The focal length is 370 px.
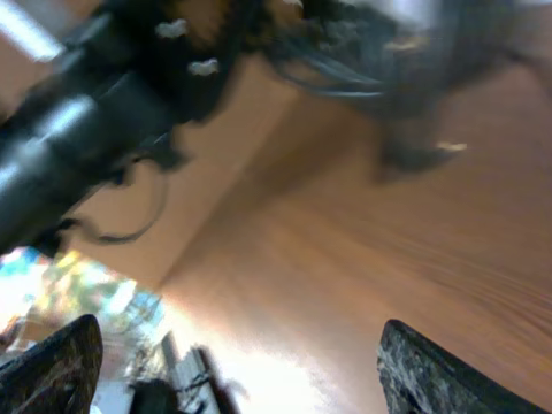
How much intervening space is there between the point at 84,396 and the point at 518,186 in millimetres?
474

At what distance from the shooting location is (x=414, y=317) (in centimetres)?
43.2

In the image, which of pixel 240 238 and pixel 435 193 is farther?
pixel 240 238

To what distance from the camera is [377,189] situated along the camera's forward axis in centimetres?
59.4

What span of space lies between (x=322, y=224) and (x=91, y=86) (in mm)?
532

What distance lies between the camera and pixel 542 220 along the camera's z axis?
0.396 meters

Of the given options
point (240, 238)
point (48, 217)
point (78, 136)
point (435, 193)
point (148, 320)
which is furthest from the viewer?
point (148, 320)

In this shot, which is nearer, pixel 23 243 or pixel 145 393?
pixel 23 243

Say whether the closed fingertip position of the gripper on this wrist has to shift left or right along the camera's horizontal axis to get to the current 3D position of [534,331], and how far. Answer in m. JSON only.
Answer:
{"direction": "right", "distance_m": 0.234}

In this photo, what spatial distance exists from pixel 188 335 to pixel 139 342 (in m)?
2.178

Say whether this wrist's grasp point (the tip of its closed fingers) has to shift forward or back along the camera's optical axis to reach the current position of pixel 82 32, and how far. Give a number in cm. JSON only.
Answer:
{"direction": "forward", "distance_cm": 3.1}

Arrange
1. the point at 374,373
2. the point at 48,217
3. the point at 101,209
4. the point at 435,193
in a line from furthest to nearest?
the point at 101,209, the point at 435,193, the point at 374,373, the point at 48,217

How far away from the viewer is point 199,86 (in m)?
0.168

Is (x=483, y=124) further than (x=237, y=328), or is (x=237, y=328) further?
(x=237, y=328)

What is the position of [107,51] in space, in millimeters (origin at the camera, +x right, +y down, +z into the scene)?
(-62, -57, 131)

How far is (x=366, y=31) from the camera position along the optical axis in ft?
0.627

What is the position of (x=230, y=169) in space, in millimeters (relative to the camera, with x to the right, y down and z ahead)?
(-124, -101, 999)

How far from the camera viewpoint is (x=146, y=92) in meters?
0.142

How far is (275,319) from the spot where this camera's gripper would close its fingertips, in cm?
51.5

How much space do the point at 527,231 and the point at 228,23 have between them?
377 mm

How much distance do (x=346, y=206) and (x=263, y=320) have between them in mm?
229

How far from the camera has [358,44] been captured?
19.3 centimetres

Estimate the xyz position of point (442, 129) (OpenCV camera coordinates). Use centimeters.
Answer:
(24.2, -11.4, 56.8)

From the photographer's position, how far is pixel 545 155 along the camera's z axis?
1.420 ft

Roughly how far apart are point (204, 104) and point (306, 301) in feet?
1.449

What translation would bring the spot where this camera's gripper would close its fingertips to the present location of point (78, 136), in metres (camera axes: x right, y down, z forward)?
(-0.079, -0.066, 0.064)

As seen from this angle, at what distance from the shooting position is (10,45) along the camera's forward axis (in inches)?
27.54
